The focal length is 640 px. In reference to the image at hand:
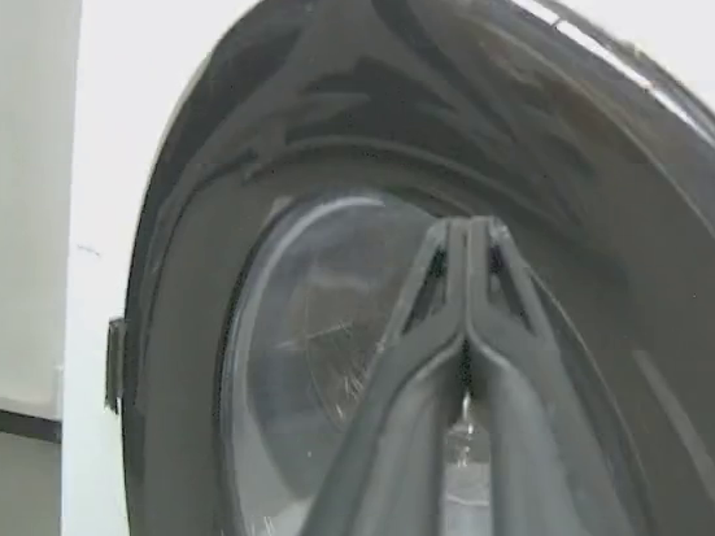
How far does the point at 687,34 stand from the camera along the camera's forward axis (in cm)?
35.4

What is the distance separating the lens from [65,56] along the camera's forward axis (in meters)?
1.102

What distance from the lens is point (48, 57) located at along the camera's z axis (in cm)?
112.3

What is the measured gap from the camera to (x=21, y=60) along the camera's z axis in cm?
113.9

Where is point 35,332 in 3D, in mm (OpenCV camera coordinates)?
(-555, 113, 1234)

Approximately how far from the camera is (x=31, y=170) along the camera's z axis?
117.5 cm

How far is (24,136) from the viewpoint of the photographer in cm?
116.7

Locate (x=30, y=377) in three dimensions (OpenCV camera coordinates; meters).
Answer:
(-0.572, 0.193, 1.254)

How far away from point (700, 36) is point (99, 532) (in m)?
0.572

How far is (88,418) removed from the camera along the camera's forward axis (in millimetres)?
516

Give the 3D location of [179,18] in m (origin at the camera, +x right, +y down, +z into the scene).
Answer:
(-0.116, -0.166, 0.443)

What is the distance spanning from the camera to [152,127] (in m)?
0.467

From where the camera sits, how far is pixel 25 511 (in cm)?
104.6
